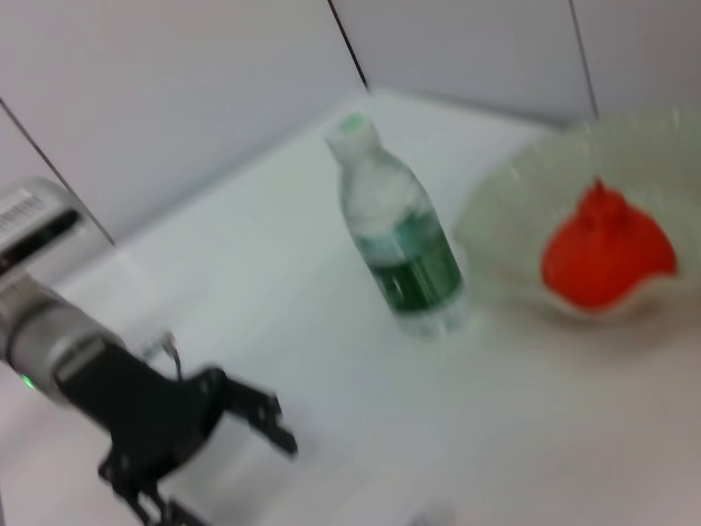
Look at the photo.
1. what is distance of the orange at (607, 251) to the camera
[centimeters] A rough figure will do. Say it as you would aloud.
forty-two centimetres
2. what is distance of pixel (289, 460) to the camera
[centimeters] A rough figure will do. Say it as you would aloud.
forty-seven centimetres
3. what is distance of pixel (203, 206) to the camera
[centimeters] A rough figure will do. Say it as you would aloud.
eighty-six centimetres
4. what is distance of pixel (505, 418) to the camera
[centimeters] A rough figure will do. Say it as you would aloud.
forty-two centimetres
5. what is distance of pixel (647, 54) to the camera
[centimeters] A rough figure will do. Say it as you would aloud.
fifty-two centimetres
